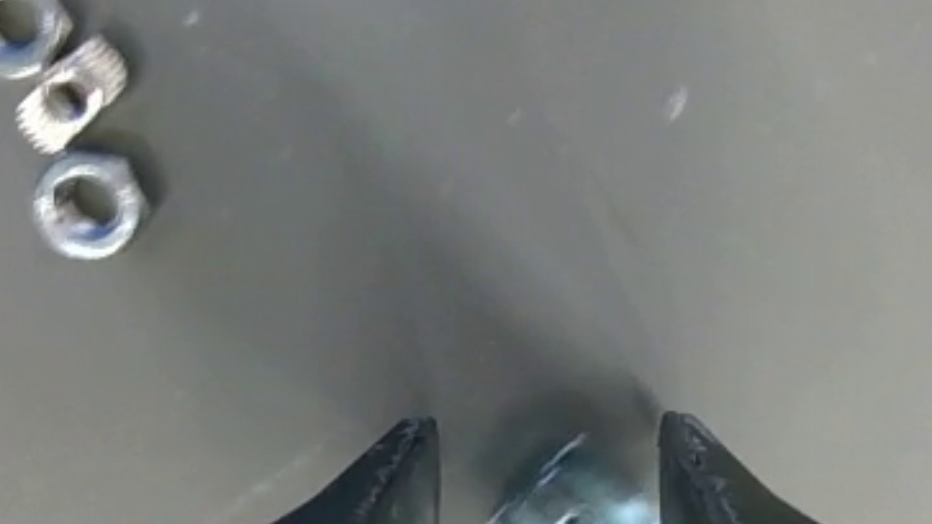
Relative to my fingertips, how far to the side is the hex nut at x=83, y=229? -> Left 6.2 cm
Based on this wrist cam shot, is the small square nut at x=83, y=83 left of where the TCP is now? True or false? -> True
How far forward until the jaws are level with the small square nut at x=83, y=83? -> 2.3 cm
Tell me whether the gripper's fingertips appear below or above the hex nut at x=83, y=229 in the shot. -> Below
